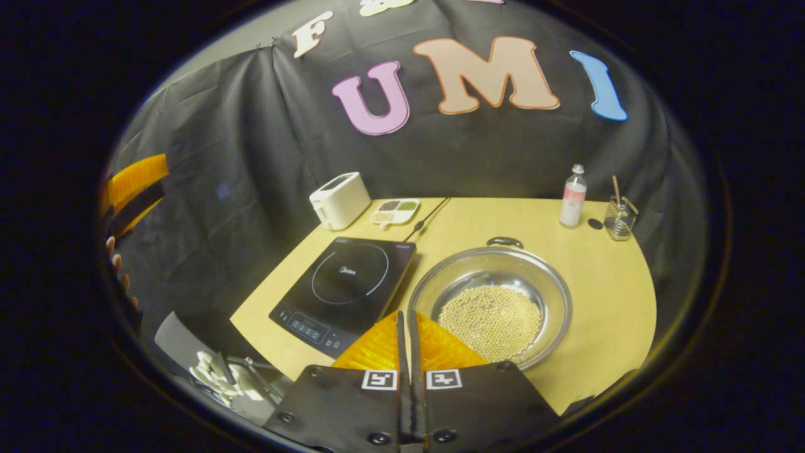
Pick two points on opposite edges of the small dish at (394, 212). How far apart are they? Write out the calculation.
True size ≈ 16.7 cm
Opposite edges: (371, 215), (418, 209)
Size in the image = √((418 - 371)² + (215 - 209)²) = 47 px
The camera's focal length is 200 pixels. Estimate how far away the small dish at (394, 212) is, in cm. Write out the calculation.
Depth = focal length × true size / size in the image = 200 × 16.7 / 47 = 71.1 cm
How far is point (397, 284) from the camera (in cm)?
37.5
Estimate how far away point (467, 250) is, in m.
0.369
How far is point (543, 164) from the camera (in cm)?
47.6
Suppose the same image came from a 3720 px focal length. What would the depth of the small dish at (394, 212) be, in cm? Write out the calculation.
Depth = focal length × true size / size in the image = 3720 × 16.7 / 47 = 1321.8 cm
